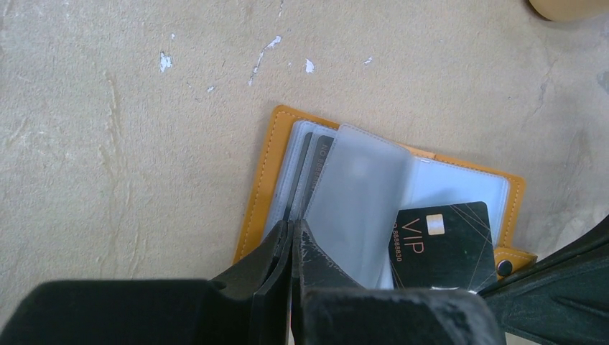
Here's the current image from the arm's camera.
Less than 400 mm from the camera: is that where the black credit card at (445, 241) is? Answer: yep
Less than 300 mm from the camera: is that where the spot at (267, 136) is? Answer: yep
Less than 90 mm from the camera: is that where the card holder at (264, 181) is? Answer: nope
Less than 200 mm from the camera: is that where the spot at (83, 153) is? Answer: yep
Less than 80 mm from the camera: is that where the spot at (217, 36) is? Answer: nope
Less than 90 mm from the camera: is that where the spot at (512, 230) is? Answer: nope
